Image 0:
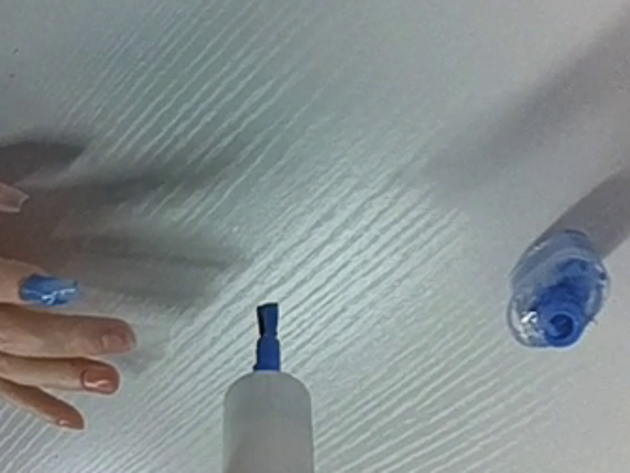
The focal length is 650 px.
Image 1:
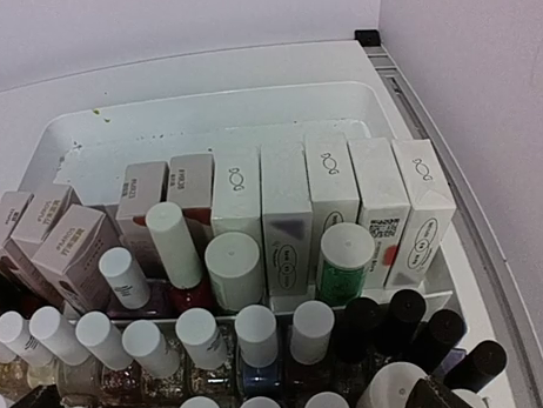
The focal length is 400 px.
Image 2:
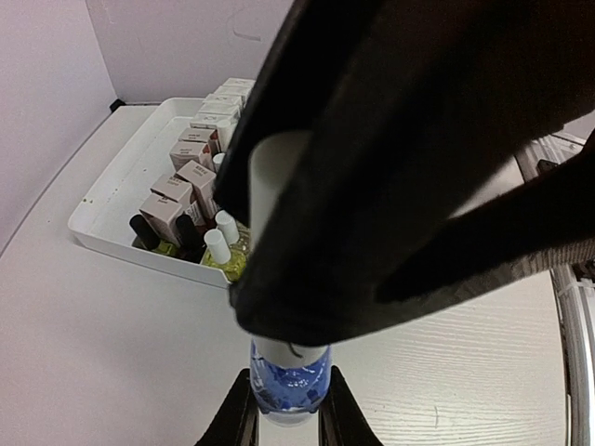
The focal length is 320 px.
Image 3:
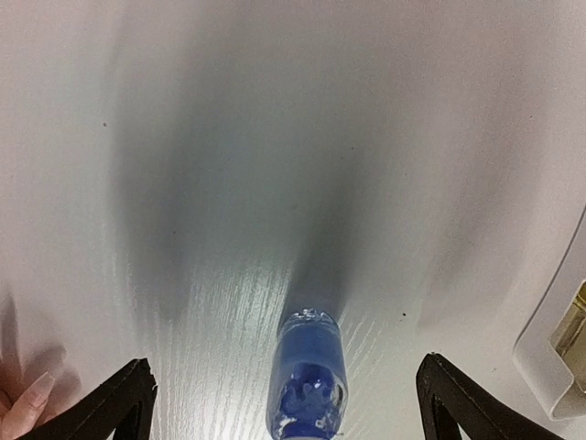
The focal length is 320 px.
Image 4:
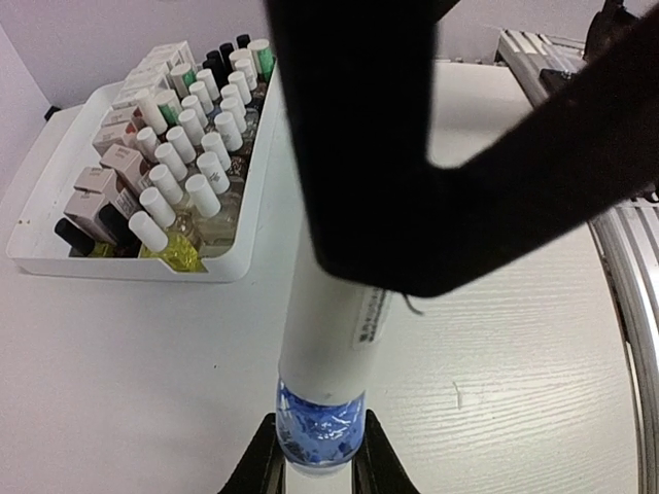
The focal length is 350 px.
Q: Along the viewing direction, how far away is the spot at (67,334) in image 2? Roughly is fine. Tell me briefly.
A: Roughly 259 millimetres from the viewpoint.
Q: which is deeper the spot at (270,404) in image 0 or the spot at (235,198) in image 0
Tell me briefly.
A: The spot at (235,198) in image 0, it's more distant.
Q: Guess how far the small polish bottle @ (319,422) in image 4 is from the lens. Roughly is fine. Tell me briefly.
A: Looks like 58 millimetres.
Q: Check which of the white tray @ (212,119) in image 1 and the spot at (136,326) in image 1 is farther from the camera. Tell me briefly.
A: That's the white tray @ (212,119) in image 1.
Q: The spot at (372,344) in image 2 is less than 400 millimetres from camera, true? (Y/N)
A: Y.
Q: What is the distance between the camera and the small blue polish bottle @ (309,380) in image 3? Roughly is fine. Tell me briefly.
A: The small blue polish bottle @ (309,380) in image 3 sits about 70 millimetres away.
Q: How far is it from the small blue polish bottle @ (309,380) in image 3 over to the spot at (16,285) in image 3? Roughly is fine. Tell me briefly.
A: I get 144 millimetres.
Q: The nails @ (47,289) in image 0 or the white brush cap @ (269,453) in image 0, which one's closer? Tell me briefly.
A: the white brush cap
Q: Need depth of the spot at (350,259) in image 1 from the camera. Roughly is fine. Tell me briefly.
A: About 164 millimetres from the camera.
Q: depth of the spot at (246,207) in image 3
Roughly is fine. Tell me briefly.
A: About 95 millimetres from the camera.
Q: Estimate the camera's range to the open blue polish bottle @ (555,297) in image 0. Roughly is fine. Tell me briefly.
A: 159 millimetres, roughly.
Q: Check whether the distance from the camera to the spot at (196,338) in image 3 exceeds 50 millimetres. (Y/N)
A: Y.
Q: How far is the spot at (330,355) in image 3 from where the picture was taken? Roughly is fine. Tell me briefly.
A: Approximately 81 millimetres.
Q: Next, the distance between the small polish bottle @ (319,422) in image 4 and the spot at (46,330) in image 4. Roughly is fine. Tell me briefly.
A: It's about 324 millimetres.
